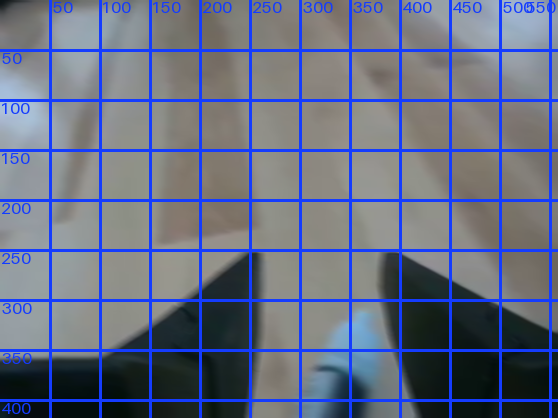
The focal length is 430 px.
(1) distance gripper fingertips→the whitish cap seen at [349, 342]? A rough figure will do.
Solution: 37 mm
